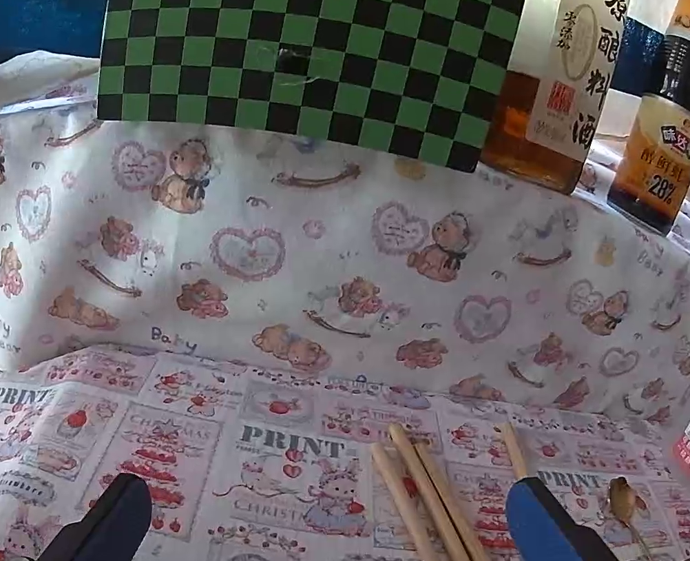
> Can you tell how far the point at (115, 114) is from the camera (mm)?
162 millimetres
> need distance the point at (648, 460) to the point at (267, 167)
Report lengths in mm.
340 millimetres
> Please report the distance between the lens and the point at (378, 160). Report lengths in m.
0.197 metres
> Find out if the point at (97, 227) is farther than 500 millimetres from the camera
no
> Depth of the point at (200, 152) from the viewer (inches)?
7.4 inches
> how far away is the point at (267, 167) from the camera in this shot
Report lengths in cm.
19.4 centimetres
